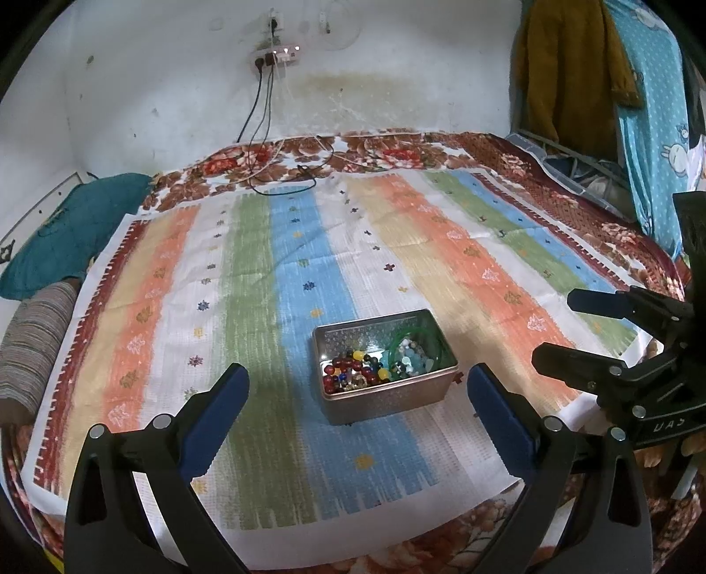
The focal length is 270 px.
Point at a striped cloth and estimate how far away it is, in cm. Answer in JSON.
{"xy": [247, 282], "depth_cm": 44.6}
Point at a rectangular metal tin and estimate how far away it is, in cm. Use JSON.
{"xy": [391, 399], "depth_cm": 25.9}
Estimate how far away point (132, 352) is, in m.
0.317
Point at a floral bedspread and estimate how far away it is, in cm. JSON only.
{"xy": [397, 154], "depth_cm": 91.7}
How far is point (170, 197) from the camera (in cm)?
72.5
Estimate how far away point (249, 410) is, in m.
0.275
